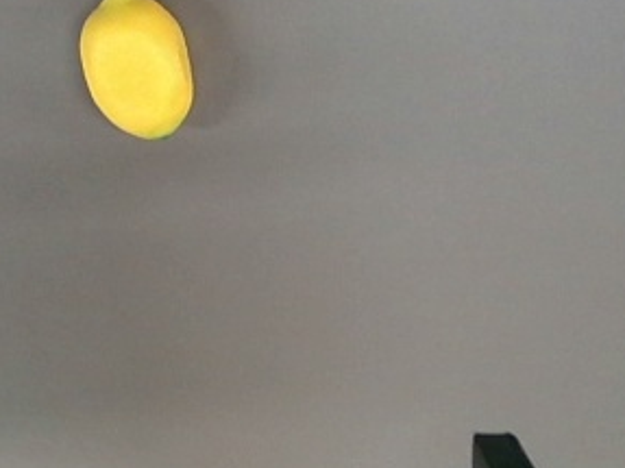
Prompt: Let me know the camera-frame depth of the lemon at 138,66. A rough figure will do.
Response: 47 centimeters

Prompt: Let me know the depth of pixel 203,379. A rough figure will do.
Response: 61 centimeters

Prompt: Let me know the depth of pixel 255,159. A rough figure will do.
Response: 55 centimeters

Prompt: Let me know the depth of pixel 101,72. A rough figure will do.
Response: 47 centimeters

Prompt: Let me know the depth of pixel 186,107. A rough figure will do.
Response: 49 centimeters

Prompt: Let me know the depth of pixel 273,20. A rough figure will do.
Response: 51 centimeters

